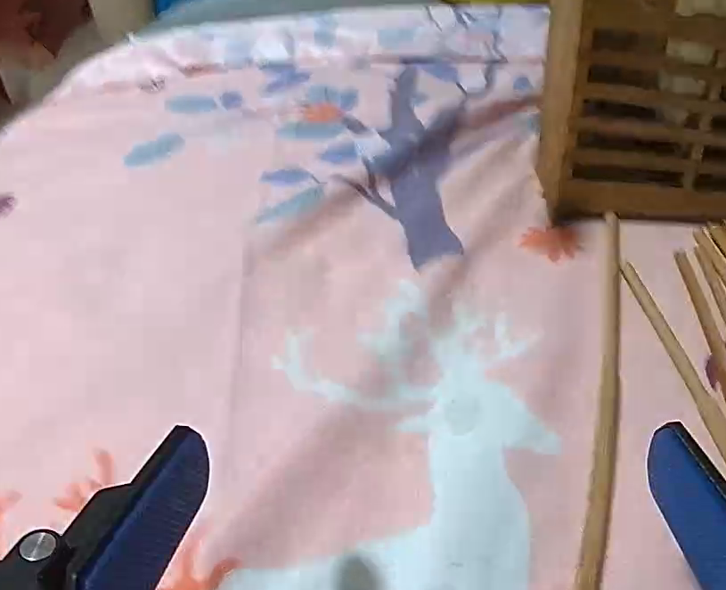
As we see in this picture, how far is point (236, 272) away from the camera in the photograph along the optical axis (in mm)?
239

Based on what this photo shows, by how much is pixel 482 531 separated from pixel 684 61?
0.678 ft

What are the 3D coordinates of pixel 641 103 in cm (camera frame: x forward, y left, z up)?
(20.9, -12.2, 8.5)

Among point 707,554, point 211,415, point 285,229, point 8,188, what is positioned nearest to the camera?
point 707,554

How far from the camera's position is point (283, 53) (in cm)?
42.1

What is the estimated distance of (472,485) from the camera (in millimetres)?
165

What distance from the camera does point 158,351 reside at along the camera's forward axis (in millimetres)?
210

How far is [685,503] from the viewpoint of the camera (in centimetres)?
8.7

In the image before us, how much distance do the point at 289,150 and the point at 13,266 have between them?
0.172 m

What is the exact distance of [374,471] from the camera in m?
0.171

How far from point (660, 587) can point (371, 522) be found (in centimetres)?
9.3

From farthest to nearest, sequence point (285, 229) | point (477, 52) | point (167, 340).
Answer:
point (477, 52) → point (285, 229) → point (167, 340)

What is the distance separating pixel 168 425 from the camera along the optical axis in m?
0.185

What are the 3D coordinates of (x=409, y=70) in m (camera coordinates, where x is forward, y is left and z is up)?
(0.385, -0.032, 0.167)

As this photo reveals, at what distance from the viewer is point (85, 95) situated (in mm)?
409

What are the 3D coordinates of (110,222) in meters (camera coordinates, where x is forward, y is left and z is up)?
(0.273, 0.137, 0.038)

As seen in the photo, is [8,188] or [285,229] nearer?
[285,229]

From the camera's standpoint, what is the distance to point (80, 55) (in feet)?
5.425

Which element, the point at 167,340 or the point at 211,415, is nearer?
the point at 211,415

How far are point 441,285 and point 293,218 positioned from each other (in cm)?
8.2

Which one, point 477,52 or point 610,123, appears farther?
point 477,52

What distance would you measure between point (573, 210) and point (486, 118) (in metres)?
0.101

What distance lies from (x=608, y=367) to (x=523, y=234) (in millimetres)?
82
